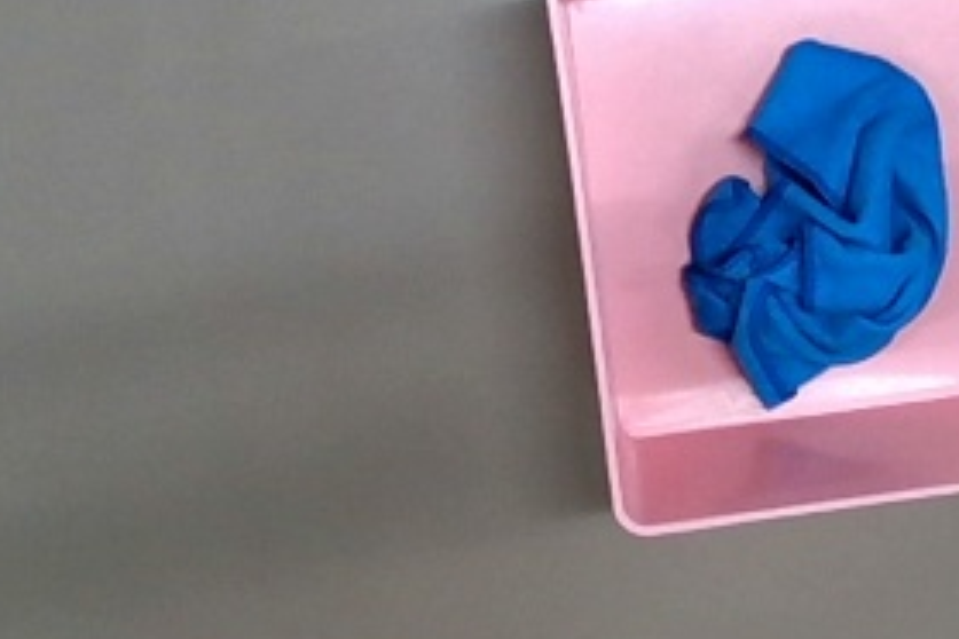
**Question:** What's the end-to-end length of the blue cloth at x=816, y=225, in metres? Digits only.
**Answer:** 0.158

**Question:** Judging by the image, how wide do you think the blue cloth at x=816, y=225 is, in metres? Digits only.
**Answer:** 0.106

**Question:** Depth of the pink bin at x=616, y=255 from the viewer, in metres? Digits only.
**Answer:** 0.639

